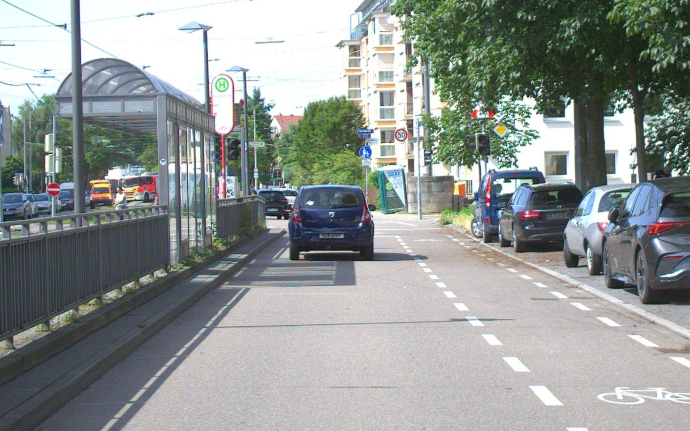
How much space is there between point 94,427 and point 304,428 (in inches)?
52.6

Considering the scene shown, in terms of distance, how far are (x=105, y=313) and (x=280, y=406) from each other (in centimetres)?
489

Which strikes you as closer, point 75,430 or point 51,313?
point 75,430

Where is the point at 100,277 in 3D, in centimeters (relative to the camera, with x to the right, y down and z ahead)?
(-242, 60, 1521)

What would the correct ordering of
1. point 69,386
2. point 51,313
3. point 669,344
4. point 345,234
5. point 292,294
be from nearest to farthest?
point 69,386 < point 51,313 < point 669,344 < point 292,294 < point 345,234

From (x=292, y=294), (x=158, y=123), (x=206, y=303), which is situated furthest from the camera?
(x=158, y=123)

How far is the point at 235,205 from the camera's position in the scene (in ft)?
104

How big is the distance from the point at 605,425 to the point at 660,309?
8785mm

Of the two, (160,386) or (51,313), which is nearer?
(160,386)

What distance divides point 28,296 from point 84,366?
697 millimetres

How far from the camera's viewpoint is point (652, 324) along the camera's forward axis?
17.1 m

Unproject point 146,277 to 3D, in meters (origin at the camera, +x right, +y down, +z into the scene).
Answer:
(-2.36, 0.74, 18.32)

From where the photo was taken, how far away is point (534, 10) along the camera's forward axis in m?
28.6

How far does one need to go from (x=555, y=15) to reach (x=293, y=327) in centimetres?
1399

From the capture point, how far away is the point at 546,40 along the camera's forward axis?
33.1 m

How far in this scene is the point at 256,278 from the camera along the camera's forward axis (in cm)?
2484

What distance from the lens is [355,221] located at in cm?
2973

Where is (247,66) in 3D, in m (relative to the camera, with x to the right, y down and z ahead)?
(-2.73, -4.15, 43.19)

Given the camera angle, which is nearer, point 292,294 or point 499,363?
point 499,363

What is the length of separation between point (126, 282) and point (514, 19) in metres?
14.4

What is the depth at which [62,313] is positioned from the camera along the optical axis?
43.5 ft

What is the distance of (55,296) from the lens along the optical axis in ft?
42.6

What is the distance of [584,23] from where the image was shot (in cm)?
2808
